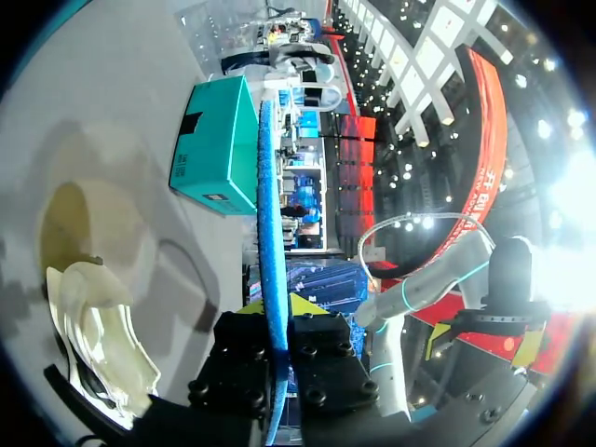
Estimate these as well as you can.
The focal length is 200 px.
**Question:** Is it the case that the spot at [331, 345] lies farther from the camera than the spot at [436, 228]?
**Answer:** Nope

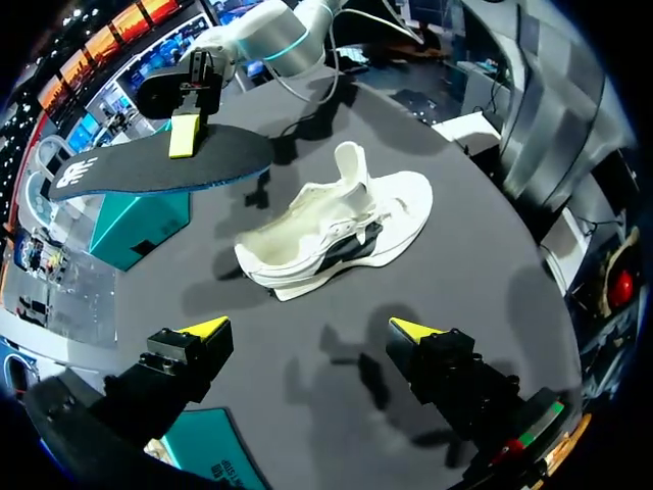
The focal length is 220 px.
**Question:** Is it the case that the spot at [204, 270] lies farther from the camera than the spot at [237, 92]?
**Answer:** Nope

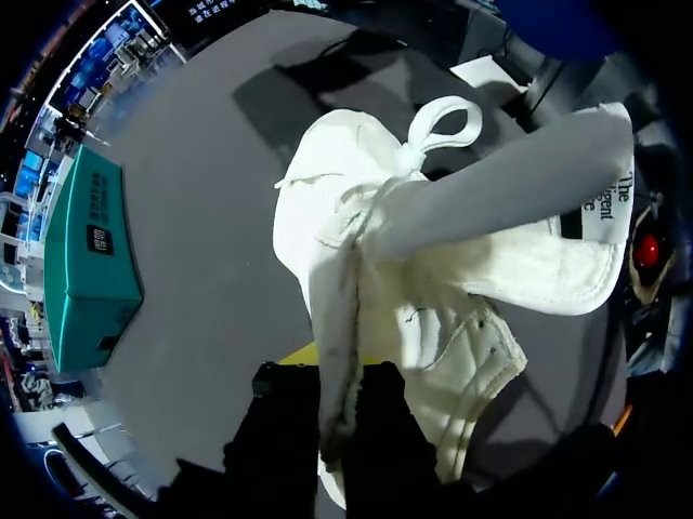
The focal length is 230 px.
**Question:** Is it the case that the spot at [203, 340] lies farther from the camera than the spot at [466, 359]?
**Answer:** Yep

